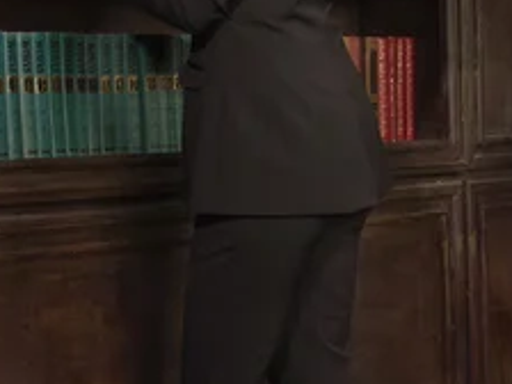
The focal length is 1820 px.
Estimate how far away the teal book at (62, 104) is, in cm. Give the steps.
Opposite edges: (58, 34), (63, 158)
Actual size ~ 20.5 cm
Apparent size = sqrt((63 - 58)**2 + (158 - 34)**2) = 124 px
Depth = focal length * actual size / apparent size = 1820 * 20.5 / 124 = 300.9 cm
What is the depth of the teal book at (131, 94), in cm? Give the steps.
Opposite edges: (130, 36), (135, 153)
Actual size ~ 20.2 cm
Apparent size = sqrt((135 - 130)**2 + (153 - 36)**2) = 117 px
Depth = focal length * actual size / apparent size = 1820 * 20.2 / 117 = 314.2 cm
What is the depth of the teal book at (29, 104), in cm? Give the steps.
Opposite edges: (26, 33), (29, 160)
Actual size ~ 20.6 cm
Apparent size = sqrt((29 - 26)**2 + (160 - 33)**2) = 127 px
Depth = focal length * actual size / apparent size = 1820 * 20.6 / 127 = 295.2 cm
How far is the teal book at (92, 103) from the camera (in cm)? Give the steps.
Opposite edges: (90, 35), (93, 156)
Actual size ~ 20.2 cm
Apparent size = sqrt((93 - 90)**2 + (156 - 35)**2) = 121 px
Depth = focal length * actual size / apparent size = 1820 * 20.2 / 121 = 303.8 cm
